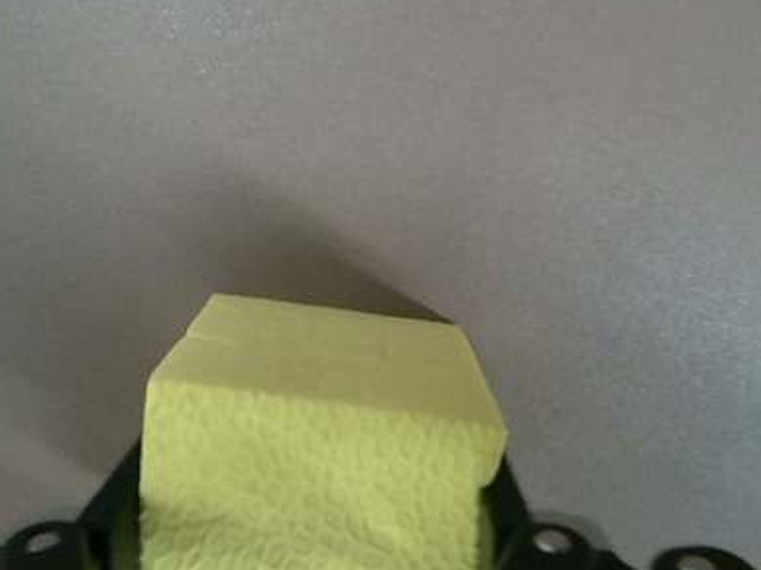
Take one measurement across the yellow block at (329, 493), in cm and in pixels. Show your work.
Real size ~ 5.7 cm
Endpoints: (141, 479), (477, 505)
Size in the image = sqrt((477 - 141)**2 + (505 - 479)**2) = 337 px
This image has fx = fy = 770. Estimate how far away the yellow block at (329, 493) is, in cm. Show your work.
Distance from the camera = focal length * real size / size in the image = 770 * 5.7 / 337 = 13.0 cm
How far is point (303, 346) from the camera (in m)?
0.15
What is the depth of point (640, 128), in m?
0.18
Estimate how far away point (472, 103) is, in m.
0.18
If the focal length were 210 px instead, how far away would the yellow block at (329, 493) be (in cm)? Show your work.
Distance from the camera = focal length * real size / size in the image = 210 * 5.7 / 337 = 3.6 cm
